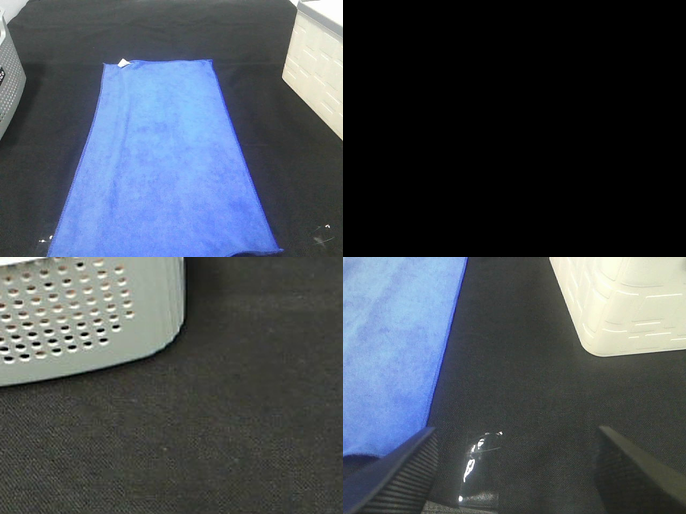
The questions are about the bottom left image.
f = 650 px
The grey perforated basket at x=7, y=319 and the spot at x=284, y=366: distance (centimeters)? About 18.4 cm.
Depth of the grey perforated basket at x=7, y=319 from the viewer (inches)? About 15.5 in.
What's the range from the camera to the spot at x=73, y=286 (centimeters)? About 37.9 cm.
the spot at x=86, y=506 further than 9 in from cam Yes.
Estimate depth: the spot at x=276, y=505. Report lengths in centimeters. About 38.7 cm.
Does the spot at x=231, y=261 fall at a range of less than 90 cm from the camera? Yes.
